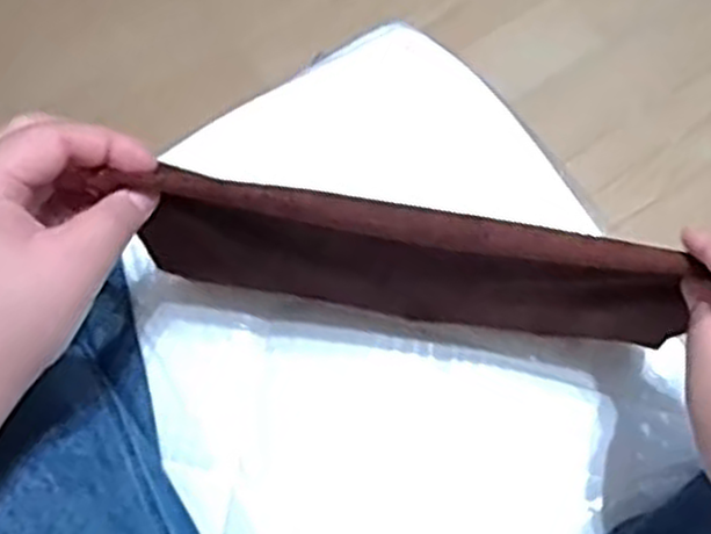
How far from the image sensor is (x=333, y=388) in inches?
21.84

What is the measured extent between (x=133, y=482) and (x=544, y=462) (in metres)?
0.225

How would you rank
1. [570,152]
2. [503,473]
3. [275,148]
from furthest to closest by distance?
1. [570,152]
2. [275,148]
3. [503,473]

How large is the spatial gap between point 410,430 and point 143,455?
0.149m

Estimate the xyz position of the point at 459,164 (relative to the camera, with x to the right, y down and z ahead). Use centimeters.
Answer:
(6.8, -6.6, 59.5)

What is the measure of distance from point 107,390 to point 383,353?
0.156m

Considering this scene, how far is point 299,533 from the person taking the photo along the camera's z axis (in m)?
0.544

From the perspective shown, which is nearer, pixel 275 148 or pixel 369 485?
pixel 369 485

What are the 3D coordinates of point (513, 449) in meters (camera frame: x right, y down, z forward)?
(0.091, 0.105, 0.538)

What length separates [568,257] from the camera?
1.409 ft

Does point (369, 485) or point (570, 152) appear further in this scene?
point (570, 152)

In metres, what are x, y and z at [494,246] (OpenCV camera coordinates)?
(0.065, -0.009, 0.430)

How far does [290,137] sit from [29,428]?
0.796ft

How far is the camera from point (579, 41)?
118.8 cm

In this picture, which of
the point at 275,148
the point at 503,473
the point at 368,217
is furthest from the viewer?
the point at 275,148

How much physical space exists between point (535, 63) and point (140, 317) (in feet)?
2.468

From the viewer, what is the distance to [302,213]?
431 mm

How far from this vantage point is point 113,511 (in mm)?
480

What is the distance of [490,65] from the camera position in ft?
3.795

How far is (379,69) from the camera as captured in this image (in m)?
0.617

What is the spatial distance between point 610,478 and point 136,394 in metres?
0.275

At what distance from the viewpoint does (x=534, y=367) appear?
552 mm

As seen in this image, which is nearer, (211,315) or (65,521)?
(65,521)
